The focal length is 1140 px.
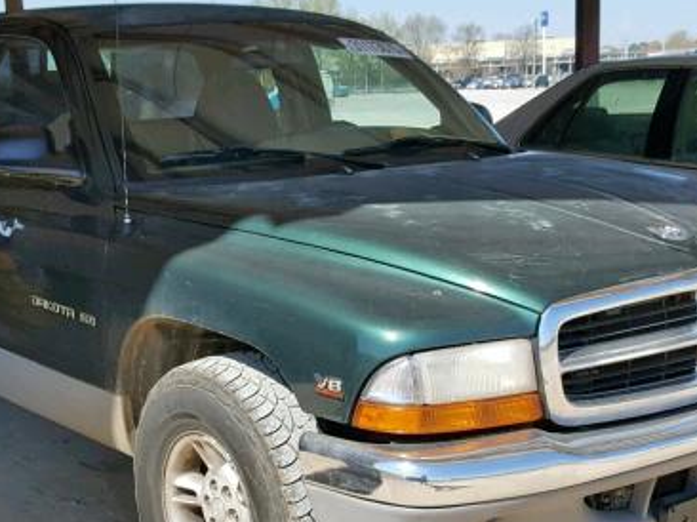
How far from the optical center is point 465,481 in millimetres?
2504

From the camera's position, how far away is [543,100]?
6652 mm

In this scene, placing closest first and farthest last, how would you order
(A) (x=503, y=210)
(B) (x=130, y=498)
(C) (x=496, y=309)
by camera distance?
1. (C) (x=496, y=309)
2. (A) (x=503, y=210)
3. (B) (x=130, y=498)

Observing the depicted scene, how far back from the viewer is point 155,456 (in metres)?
3.22

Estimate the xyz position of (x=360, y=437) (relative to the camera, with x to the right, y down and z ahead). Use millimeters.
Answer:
(29, 415, 2662)

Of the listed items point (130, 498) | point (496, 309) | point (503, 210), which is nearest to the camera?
point (496, 309)

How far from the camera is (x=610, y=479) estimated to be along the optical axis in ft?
8.68

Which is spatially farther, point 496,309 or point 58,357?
point 58,357

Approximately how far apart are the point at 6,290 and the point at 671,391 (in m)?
2.31

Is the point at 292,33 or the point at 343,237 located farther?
the point at 292,33

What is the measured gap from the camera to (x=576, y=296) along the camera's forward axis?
2.69 meters

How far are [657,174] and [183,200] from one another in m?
1.65

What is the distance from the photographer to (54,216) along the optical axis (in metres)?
3.73

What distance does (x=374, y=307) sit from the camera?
8.73ft

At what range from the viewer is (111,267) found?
137 inches

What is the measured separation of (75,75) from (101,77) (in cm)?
10

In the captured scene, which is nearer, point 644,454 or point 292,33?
point 644,454

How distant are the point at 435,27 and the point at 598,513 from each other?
11.5m

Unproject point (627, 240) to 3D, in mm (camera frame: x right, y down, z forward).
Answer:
(732, -51, 3018)

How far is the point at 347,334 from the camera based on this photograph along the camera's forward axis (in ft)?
8.69

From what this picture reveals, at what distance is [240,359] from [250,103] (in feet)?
4.23

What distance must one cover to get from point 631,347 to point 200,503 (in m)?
1.25

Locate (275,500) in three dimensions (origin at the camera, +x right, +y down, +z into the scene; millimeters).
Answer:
(-181, 590, 2776)
